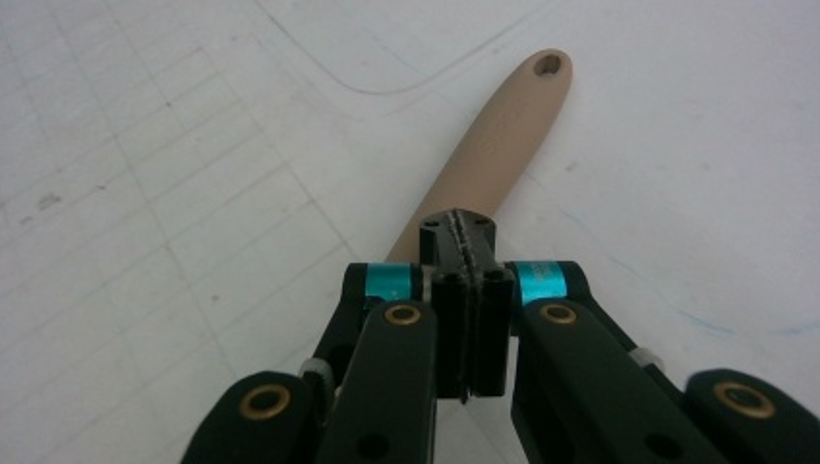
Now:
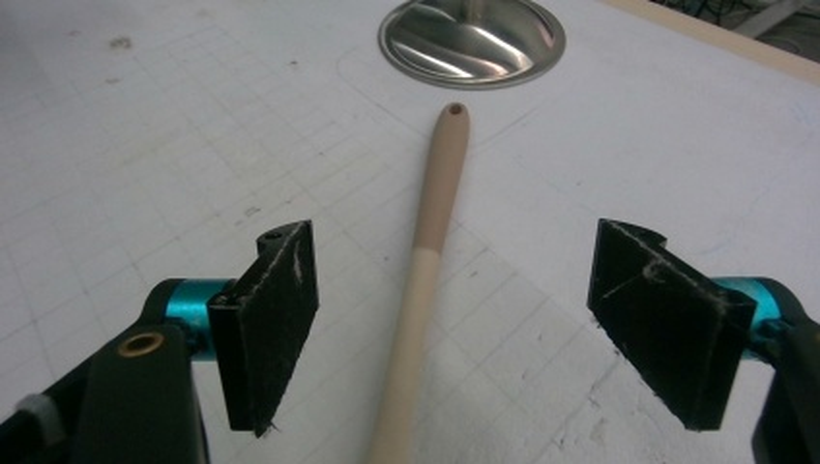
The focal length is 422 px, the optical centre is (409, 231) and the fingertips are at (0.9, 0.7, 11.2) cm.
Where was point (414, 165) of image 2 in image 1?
[299, 127]
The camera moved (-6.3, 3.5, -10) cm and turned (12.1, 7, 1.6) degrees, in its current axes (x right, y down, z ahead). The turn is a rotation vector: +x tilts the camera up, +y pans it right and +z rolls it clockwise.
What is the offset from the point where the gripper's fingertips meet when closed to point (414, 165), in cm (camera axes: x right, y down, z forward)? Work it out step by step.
Same point in image 1: (299, 127)
Lens distortion: small
Corrected for the turn = (299, 127) rotated by (-12.1, -7, -1.6) degrees = (244, 220)
Parallax in x = 244 − 414 = -170 px
Pixels from centre = 244 − 409 = -165 px
Depth = (focal length × move right − pixels from centre × move ahead) ÷ parallax = (422 × (-6.3) − (-165) × (-10)) ÷ (-170) = (-2658.6 − 1650) ÷ (-170) = -4308.6 ÷ (-170) = 25.3 cm
Right of the camera = (x − centre x) × depth ÷ focal length = (414 − 409) × 25.3 ÷ 422 = 0.3 cm
Down from the camera = (y − centre y) × depth ÷ focal length = (165 − 231) × 25.3 ÷ 422 = -4.0 cm
From the fingertips = (right, down, depth) − fingertips = (0.3, -4.0, 25.3) − (0.9, 0.7, 11.2) = (-0.6, -4.7, 14.1) cm
Is that point where the fingertips would close? no
